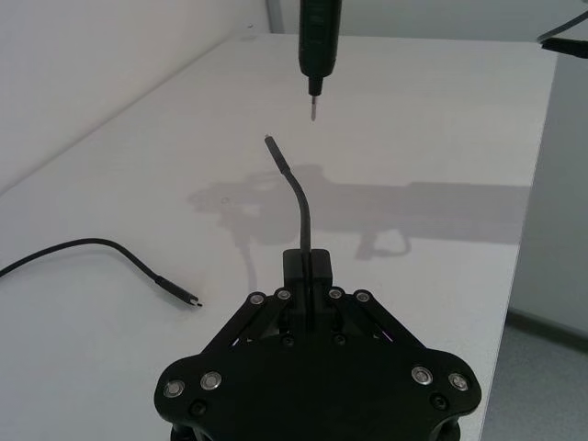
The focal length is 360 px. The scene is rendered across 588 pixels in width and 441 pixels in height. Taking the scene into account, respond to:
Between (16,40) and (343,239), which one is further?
(16,40)

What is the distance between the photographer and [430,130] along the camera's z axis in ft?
1.321

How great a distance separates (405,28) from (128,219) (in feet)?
1.897

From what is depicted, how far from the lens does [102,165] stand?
0.414 metres

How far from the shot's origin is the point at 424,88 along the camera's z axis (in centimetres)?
47.9

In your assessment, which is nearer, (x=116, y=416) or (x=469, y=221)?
(x=116, y=416)

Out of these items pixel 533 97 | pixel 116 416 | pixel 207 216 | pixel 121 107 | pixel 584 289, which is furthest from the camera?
pixel 584 289

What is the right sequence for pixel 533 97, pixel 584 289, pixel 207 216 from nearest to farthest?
pixel 207 216
pixel 533 97
pixel 584 289

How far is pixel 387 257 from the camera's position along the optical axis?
278 mm

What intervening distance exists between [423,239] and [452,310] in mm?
67

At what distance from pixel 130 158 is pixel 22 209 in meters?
0.120

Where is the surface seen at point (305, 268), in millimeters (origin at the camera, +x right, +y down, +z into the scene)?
(5, 20, 158)

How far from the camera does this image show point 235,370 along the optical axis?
0.101 metres

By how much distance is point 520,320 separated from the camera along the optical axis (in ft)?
3.365

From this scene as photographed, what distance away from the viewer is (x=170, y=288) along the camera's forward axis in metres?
0.260

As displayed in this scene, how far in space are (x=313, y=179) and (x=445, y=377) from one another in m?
0.281

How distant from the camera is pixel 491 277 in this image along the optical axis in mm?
252

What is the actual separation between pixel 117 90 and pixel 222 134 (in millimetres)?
194

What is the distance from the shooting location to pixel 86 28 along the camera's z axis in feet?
1.502

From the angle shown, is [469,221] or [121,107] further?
[121,107]

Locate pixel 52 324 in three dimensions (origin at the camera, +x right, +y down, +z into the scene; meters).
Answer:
(-0.171, 0.073, 0.254)

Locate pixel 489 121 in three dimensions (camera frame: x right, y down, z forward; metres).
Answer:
(0.219, -0.112, 0.400)

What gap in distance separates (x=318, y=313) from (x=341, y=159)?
26.6cm
